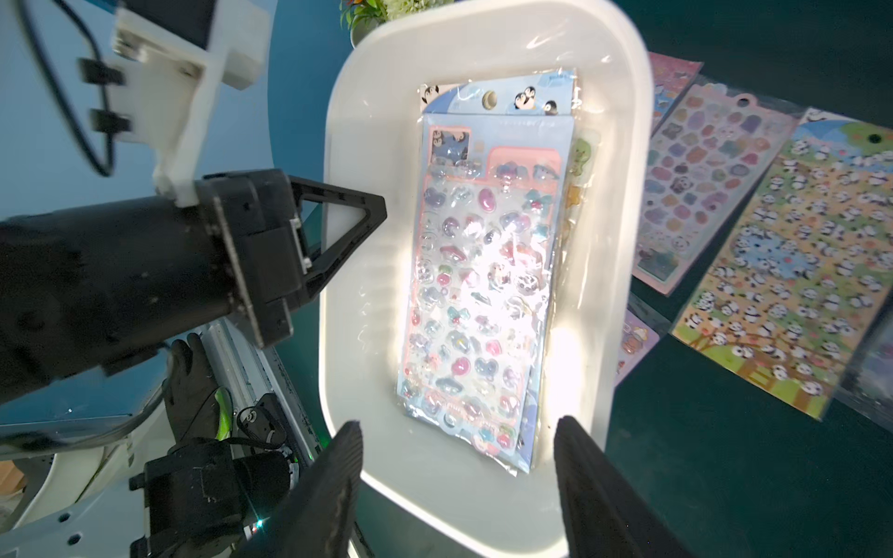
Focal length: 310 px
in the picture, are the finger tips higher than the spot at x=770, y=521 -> yes
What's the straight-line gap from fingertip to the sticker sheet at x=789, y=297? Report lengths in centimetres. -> 31 centimetres
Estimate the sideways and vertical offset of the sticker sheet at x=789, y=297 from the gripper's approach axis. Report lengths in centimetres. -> 27 centimetres to the right / 4 centimetres down
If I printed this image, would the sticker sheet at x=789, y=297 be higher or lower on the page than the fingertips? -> higher
